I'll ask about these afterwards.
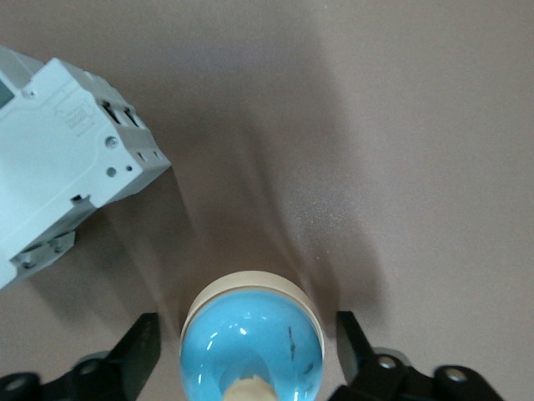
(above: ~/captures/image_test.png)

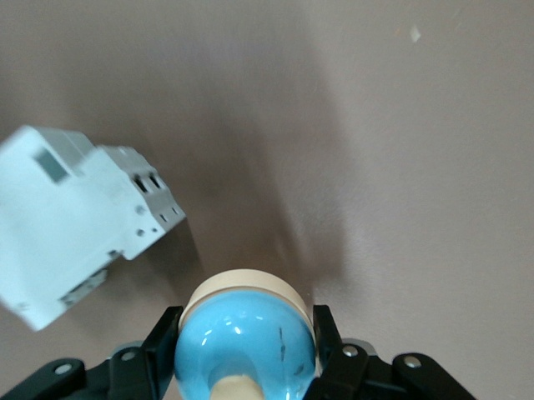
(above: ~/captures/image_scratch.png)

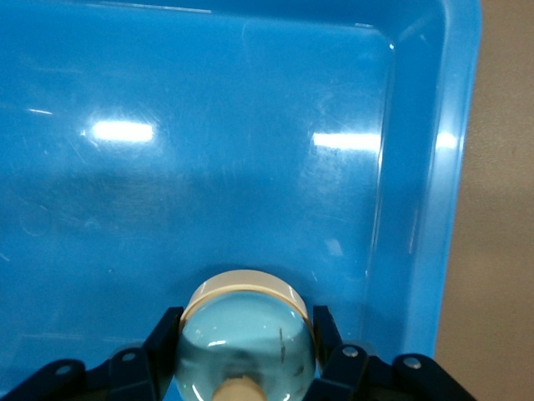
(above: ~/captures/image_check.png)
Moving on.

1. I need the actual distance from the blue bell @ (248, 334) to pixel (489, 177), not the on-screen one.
approx. 14.0 centimetres
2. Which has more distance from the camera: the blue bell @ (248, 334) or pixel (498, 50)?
pixel (498, 50)
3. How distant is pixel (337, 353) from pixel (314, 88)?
approx. 11.6 centimetres
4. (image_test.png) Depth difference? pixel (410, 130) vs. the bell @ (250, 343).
approx. 2.0 centimetres
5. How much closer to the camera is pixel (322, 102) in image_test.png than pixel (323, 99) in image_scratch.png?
2.2 centimetres
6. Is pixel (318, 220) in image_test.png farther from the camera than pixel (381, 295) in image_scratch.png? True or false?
false
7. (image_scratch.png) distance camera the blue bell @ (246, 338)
approx. 11.9 centimetres
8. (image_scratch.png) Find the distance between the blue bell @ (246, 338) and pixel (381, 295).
approx. 8.6 centimetres
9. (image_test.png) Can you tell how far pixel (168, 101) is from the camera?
approx. 13.3 centimetres
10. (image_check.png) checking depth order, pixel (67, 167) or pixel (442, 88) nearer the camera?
pixel (442, 88)
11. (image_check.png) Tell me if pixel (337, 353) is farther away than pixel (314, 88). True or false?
false
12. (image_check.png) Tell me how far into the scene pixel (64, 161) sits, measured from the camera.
approx. 16.3 centimetres
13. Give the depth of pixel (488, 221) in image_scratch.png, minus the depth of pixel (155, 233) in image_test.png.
2.4 centimetres
